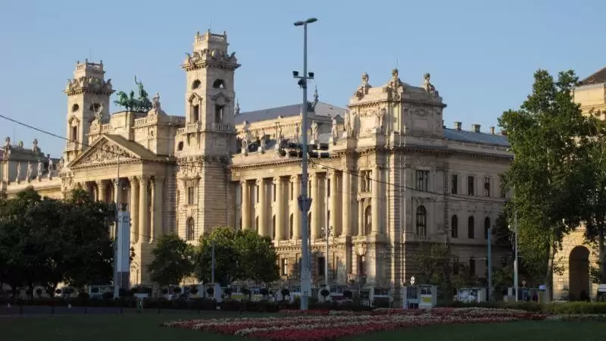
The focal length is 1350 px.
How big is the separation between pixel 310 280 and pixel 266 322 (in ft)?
53.9

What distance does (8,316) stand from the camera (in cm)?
7812

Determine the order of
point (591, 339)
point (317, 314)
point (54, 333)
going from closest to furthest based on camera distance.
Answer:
point (591, 339), point (54, 333), point (317, 314)

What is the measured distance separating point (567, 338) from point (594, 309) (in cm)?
2270

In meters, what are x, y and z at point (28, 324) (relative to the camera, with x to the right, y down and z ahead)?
(-13.36, 7.50, 65.75)

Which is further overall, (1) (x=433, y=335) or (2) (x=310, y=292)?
(2) (x=310, y=292)

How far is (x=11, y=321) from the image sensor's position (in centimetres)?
6906

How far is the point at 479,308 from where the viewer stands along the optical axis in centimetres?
7794

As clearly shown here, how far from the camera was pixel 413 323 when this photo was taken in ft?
196

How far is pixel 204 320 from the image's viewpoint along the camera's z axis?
66312mm

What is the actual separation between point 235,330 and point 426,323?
857cm

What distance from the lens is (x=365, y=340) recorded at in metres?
52.8

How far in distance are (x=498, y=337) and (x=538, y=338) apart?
1.55 meters

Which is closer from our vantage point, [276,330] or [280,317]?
[276,330]

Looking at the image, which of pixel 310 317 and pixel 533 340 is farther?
pixel 310 317

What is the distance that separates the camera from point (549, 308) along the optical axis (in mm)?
76625

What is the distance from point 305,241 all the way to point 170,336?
2380 cm

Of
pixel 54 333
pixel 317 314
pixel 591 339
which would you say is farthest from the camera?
pixel 317 314

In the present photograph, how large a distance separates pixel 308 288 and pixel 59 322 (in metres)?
16.3

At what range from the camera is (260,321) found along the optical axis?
62531 millimetres

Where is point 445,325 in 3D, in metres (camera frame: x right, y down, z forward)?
(6.29, 6.83, 59.56)

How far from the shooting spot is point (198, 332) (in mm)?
59281

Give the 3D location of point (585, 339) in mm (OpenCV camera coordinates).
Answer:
(10577, 6329, 50531)
